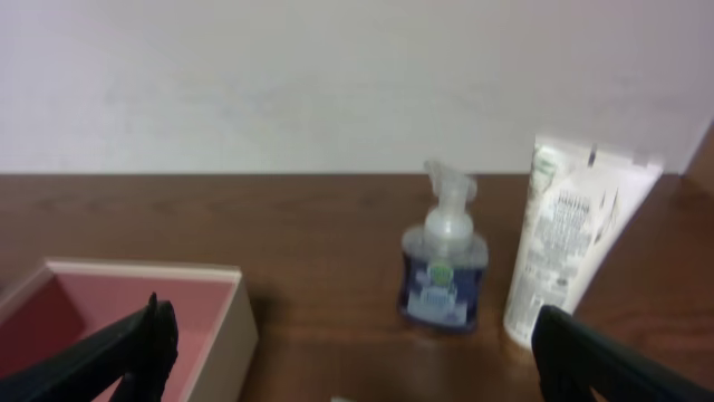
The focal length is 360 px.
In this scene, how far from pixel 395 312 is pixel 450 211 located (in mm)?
149

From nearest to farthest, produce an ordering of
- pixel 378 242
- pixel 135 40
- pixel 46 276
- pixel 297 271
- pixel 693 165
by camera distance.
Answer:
pixel 46 276, pixel 297 271, pixel 378 242, pixel 135 40, pixel 693 165

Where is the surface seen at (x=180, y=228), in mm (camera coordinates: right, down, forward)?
(-249, 42, 519)

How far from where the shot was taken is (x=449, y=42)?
52.0 cm

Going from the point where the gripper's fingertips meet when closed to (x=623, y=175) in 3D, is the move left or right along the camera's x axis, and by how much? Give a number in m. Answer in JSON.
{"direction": "right", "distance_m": 0.172}

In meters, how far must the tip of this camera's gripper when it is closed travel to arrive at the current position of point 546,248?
0.23

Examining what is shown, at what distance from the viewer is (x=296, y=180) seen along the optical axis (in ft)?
2.05

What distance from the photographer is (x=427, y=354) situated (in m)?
0.35

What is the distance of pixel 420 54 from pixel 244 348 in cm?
44.8

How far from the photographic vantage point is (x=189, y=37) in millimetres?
536

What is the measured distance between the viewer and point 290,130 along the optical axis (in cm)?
60.8

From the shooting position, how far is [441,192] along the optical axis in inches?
11.61

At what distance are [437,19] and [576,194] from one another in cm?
35.4

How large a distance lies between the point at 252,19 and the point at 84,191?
405 mm

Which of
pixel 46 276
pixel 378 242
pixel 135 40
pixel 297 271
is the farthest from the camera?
pixel 135 40

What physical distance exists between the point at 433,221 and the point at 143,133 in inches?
21.78

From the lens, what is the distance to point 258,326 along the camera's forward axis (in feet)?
1.24

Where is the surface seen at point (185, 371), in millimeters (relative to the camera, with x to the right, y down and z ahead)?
(-155, 159, 333)

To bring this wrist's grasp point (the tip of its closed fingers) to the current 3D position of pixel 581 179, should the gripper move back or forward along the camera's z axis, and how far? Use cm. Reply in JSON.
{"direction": "forward", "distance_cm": 15.2}

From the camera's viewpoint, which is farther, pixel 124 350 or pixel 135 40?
pixel 135 40

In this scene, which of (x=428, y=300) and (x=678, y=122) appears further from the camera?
(x=678, y=122)

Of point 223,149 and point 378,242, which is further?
point 223,149

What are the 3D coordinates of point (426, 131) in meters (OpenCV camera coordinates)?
(0.120, -0.112, 0.595)

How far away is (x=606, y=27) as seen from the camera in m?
0.50

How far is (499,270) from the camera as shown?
436 millimetres

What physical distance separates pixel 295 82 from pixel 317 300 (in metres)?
0.34

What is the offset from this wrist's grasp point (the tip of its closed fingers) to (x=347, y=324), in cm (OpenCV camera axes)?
(-0.6, 9.6, 28.3)
